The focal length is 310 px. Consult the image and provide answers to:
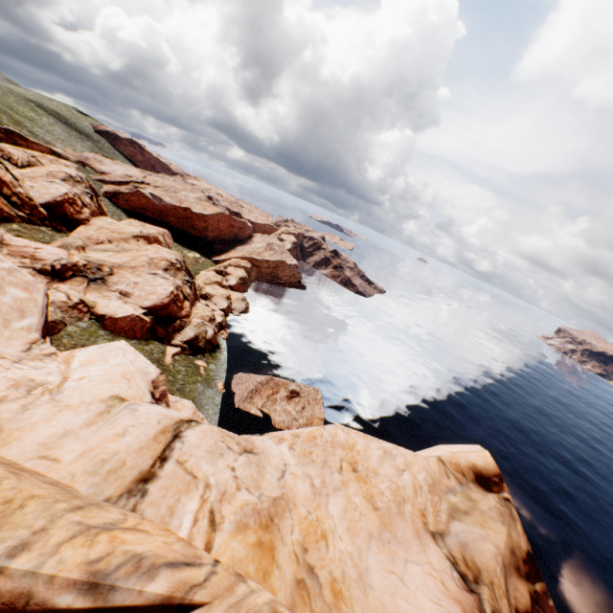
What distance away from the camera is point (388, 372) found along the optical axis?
6438cm

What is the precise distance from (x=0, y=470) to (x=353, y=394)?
49.6m

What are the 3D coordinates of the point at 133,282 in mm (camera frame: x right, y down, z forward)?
(-23708, -3349, 42031)

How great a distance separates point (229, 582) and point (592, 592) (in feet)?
176

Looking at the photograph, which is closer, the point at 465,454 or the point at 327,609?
the point at 327,609

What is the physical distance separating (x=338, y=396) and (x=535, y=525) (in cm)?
3081

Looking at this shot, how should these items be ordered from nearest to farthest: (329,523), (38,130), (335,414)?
(329,523)
(335,414)
(38,130)

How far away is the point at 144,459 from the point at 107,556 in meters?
2.88

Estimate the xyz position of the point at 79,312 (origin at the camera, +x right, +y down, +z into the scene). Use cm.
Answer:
(-2545, 70, 3444)

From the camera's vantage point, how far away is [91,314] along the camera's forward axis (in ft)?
117

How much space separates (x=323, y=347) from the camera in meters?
62.8

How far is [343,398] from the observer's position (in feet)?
162

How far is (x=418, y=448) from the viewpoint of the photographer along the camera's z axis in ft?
150

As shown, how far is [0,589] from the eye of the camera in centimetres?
413

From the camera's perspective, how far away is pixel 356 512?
9664 mm

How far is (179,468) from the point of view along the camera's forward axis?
301 inches

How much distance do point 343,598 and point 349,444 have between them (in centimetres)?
595

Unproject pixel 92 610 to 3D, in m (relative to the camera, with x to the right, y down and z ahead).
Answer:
(-2.96, 4.21, 4.24)

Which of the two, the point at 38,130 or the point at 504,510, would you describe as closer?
the point at 504,510

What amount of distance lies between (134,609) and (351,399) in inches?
1891

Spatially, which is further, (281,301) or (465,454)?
(281,301)

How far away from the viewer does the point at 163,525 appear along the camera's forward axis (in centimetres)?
608

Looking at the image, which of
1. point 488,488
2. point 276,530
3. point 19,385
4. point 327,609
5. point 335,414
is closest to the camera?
point 327,609
